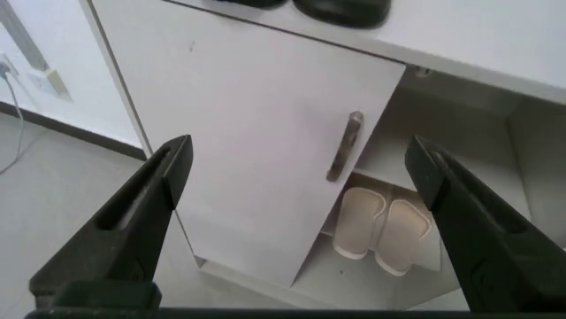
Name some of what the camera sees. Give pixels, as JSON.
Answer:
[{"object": "metal handle", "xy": [343, 145]}]

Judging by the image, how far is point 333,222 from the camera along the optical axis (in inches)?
22.68

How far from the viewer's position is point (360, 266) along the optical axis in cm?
72.1
